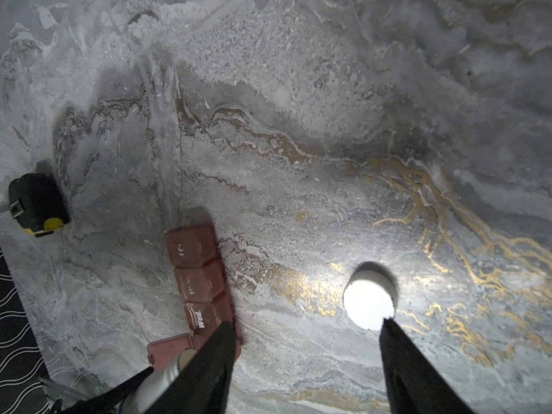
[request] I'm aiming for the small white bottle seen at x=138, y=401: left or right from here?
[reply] Left
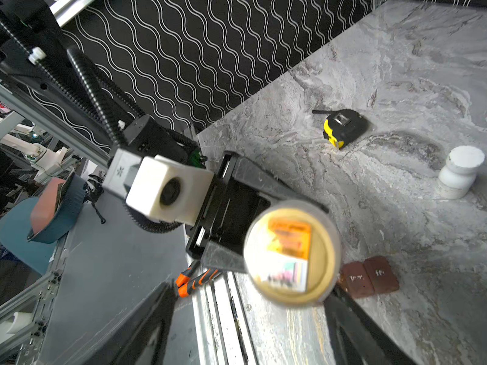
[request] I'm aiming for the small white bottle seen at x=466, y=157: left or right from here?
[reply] Right
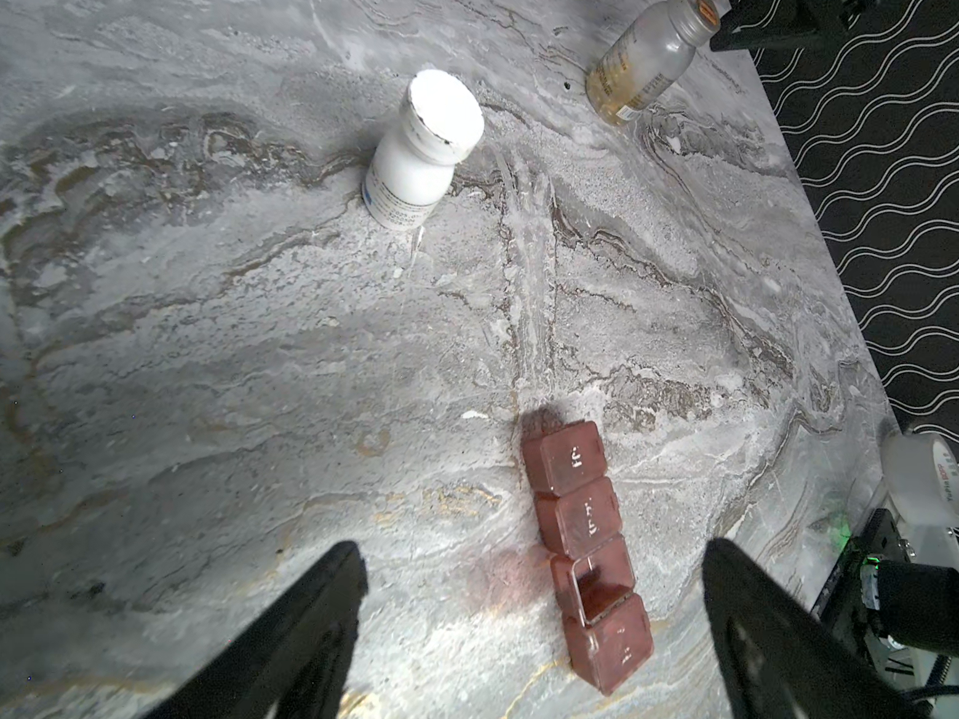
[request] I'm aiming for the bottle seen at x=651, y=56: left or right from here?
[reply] Right
